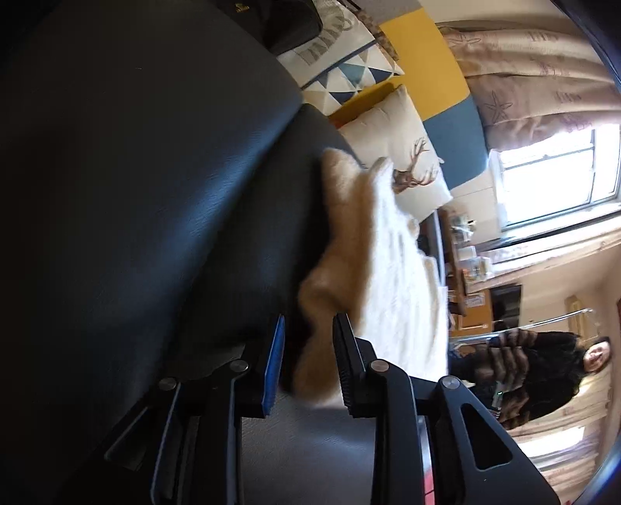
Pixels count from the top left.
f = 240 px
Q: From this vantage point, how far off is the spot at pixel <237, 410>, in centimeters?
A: 6.5 centimeters.
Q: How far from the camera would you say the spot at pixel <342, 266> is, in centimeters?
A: 15.2 centimeters.
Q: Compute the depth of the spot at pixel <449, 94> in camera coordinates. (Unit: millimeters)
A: 554 millimeters.
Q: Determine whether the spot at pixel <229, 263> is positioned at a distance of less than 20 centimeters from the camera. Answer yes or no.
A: Yes.
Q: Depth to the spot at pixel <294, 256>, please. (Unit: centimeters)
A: 15.8 centimeters.
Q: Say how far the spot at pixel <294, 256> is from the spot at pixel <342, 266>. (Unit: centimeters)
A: 3.3 centimeters.
